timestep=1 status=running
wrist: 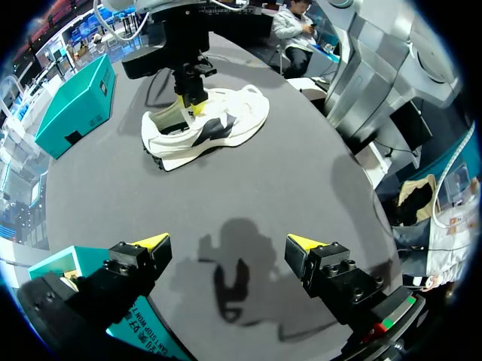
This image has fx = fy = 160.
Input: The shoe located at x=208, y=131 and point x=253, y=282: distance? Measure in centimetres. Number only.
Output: 28.7
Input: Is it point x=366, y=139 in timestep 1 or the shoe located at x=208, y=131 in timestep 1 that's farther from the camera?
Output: point x=366, y=139 in timestep 1
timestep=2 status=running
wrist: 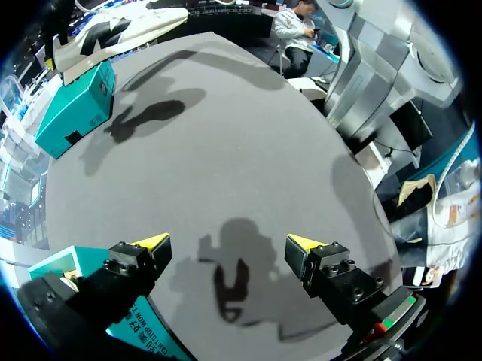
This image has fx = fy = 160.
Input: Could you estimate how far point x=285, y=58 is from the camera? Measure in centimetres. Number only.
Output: 128.2
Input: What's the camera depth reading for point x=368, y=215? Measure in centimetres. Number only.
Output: 30.1
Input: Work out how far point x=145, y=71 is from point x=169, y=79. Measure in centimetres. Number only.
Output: 19.1
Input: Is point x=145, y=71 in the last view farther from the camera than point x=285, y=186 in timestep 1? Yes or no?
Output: Yes
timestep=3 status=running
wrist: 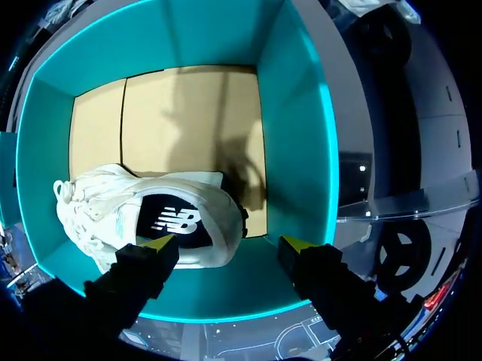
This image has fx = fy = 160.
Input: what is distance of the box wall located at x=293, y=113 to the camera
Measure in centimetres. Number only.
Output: 12.6
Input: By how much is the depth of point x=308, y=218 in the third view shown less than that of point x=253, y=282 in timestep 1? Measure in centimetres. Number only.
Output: 12.6
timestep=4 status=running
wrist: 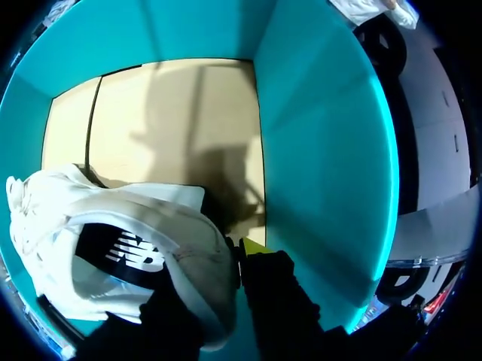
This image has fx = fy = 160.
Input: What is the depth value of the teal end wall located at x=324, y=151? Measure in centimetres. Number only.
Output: 7.4
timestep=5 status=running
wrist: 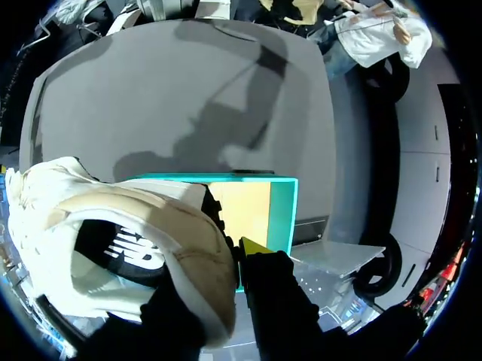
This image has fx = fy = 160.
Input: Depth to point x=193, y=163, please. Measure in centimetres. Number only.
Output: 42.9
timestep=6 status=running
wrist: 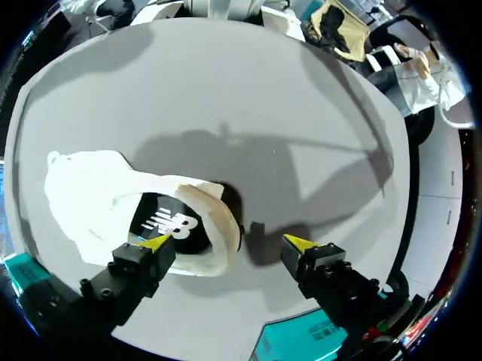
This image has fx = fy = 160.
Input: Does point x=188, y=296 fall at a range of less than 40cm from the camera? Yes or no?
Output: Yes
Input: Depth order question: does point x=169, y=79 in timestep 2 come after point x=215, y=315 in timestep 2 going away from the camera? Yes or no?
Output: Yes
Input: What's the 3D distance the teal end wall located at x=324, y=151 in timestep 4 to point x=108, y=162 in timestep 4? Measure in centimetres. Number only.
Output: 19.9
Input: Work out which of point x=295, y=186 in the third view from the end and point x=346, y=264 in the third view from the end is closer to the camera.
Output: point x=346, y=264 in the third view from the end
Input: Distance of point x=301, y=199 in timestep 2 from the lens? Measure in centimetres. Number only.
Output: 30.9
